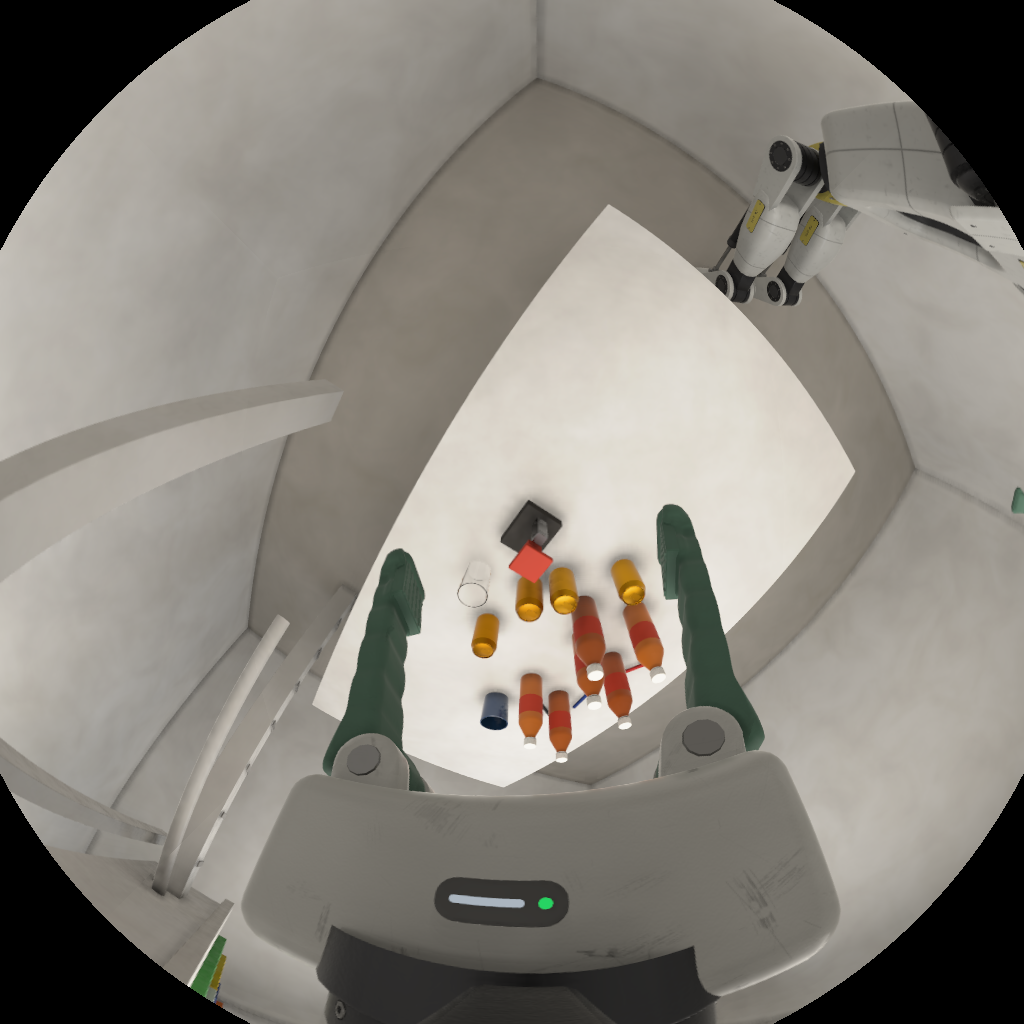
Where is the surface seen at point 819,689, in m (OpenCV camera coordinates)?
(1.964, 1.134, 1.378)

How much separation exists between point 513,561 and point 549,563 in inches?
2.58

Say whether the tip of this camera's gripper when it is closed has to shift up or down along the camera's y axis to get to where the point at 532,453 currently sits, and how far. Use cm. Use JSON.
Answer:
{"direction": "up", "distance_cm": 14.3}

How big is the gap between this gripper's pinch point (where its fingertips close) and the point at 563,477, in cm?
56.4

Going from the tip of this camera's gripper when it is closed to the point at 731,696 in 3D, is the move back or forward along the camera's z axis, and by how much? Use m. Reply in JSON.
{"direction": "back", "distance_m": 0.113}

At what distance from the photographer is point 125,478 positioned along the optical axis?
0.672ft

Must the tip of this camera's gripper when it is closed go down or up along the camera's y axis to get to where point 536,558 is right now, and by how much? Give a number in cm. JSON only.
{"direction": "down", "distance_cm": 6.2}

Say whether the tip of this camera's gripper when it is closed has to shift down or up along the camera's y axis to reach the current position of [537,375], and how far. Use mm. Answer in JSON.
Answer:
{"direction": "up", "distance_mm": 291}

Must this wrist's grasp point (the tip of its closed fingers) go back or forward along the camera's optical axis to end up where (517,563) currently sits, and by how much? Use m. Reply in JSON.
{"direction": "forward", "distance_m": 0.451}

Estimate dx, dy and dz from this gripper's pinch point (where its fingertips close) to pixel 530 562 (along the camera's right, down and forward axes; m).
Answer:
(0.022, 0.070, 0.449)

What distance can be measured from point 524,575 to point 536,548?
5.7 cm

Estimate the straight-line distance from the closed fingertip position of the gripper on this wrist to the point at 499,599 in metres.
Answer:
0.70

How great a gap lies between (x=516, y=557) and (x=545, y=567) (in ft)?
0.19

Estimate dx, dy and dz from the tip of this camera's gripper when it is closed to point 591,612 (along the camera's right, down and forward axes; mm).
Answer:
(172, 210, 590)

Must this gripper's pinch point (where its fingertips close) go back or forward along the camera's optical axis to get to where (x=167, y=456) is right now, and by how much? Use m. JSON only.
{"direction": "forward", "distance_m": 0.090}

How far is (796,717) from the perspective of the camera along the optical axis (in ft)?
4.64

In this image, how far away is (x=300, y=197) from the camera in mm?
561

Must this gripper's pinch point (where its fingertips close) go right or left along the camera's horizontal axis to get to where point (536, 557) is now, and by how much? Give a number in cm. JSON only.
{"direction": "right", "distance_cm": 3.2}

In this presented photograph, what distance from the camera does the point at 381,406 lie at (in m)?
1.38

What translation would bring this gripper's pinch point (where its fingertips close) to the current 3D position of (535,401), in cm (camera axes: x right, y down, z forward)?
(3.5, -24.2, 49.1)
